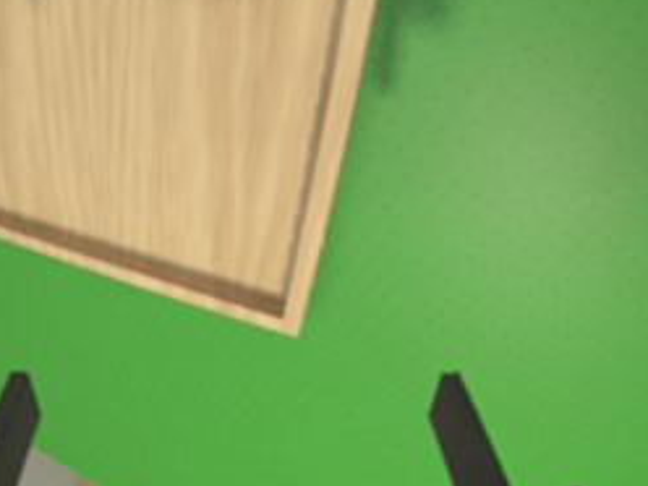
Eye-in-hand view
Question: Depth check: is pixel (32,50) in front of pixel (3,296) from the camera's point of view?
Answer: yep

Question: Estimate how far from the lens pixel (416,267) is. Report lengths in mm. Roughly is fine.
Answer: 225 mm

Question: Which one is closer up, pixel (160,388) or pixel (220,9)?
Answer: pixel (220,9)

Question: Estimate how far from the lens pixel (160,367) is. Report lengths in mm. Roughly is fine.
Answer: 314 mm

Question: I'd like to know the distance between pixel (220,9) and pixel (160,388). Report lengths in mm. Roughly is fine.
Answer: 246 mm

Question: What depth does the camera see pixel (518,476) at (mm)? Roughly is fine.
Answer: 304 mm

